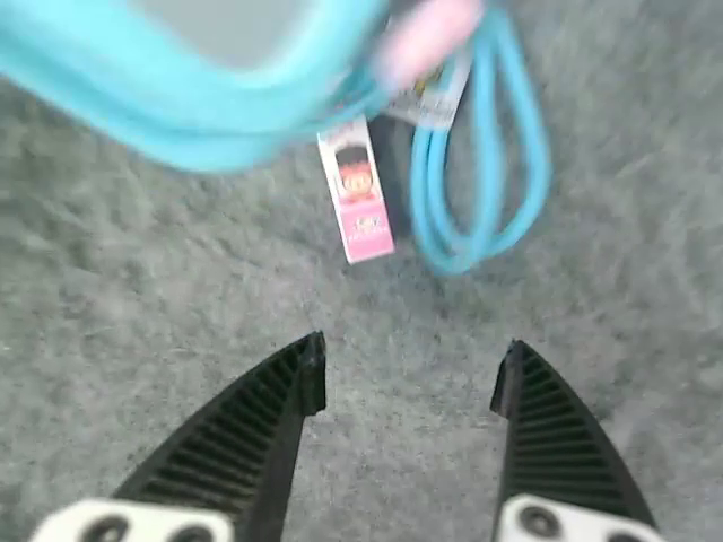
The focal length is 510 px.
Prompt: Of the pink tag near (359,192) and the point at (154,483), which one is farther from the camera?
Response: The pink tag near (359,192) is further.

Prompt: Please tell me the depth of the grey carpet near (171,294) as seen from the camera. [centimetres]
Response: About 18.4 centimetres from the camera.

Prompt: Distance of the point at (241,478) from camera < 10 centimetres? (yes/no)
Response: Yes

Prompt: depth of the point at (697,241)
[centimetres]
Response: It's about 19.2 centimetres away.

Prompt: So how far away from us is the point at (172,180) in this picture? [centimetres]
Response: About 17.8 centimetres from the camera.

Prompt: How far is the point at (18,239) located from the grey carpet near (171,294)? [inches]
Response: I'd say 2.2 inches.

